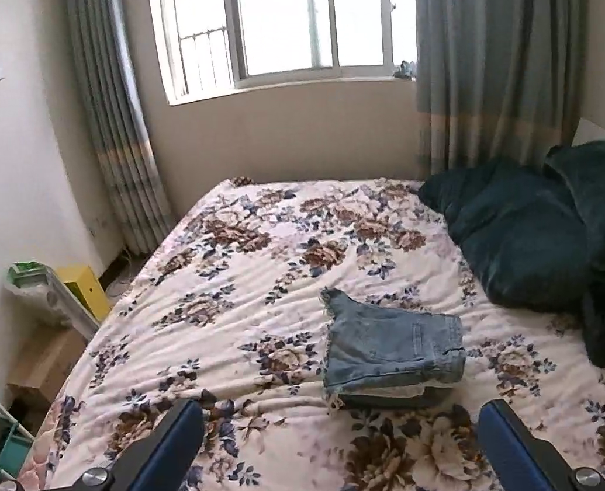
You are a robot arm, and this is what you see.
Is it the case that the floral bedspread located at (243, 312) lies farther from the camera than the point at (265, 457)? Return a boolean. True
